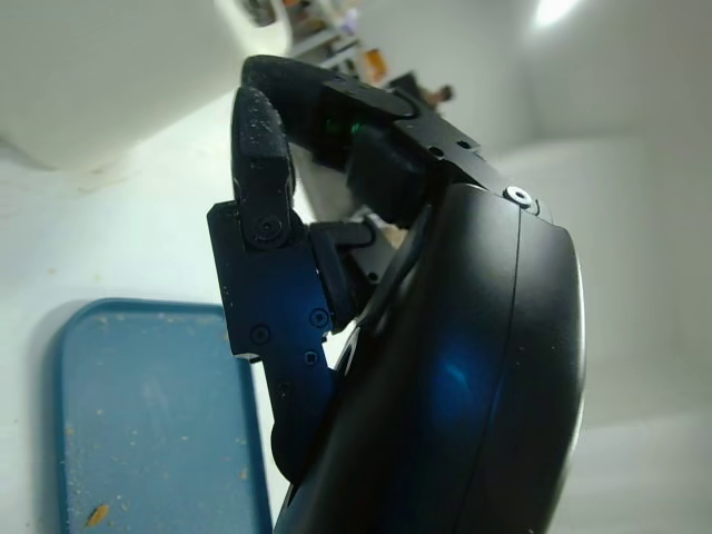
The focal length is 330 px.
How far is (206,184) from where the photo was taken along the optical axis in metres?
0.354

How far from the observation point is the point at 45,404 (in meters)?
0.175

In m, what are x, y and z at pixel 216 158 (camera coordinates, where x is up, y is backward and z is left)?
(0.118, -0.384, 0.147)

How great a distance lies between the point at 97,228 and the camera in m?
0.232

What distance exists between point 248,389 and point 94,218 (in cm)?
18.2

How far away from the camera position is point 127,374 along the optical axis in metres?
0.215

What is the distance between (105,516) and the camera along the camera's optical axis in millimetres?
178

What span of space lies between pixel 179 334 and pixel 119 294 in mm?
52

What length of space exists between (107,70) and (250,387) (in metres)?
0.252

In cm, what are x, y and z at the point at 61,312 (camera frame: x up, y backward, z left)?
(-3.0, -19.7, 16.8)

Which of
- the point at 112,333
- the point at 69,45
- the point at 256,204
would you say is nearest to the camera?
the point at 256,204

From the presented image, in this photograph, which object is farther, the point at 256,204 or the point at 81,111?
the point at 81,111

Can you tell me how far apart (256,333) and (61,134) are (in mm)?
206

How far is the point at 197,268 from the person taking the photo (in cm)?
30.3

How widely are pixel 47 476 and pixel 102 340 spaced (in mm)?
75

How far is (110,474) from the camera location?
188 millimetres

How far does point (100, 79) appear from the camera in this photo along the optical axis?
168 mm

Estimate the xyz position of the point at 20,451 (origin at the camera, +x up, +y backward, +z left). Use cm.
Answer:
(-9.4, -15.9, 16.0)

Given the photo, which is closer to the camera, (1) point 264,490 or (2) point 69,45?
(2) point 69,45

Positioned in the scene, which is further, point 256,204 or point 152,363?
point 152,363

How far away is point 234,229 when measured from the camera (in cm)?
7.6

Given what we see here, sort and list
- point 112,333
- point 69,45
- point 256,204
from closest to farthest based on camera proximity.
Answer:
point 256,204, point 69,45, point 112,333

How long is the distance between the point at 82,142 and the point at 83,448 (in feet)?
0.574
